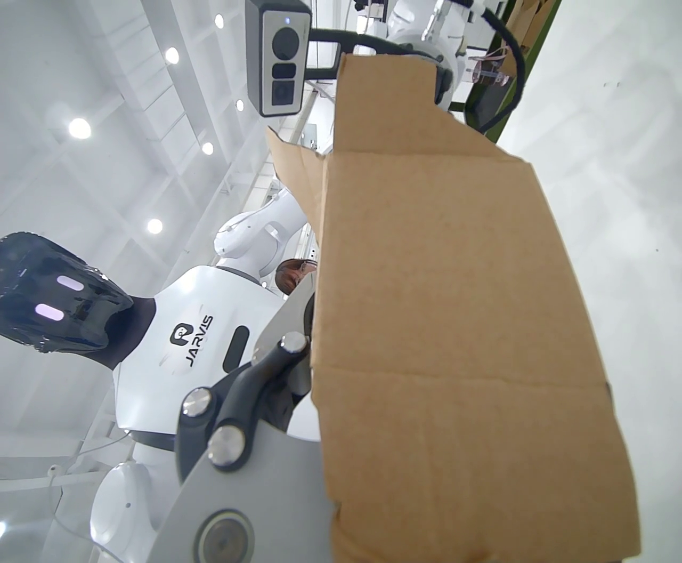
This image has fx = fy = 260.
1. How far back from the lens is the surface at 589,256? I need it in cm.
~27.7 cm.
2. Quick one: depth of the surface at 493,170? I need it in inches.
~3.4 in.
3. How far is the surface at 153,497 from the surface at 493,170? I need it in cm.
~50.6 cm.
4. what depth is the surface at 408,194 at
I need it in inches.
~3.3 in.
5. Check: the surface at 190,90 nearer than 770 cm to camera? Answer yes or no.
Yes.
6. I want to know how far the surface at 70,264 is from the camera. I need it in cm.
~38.3 cm.
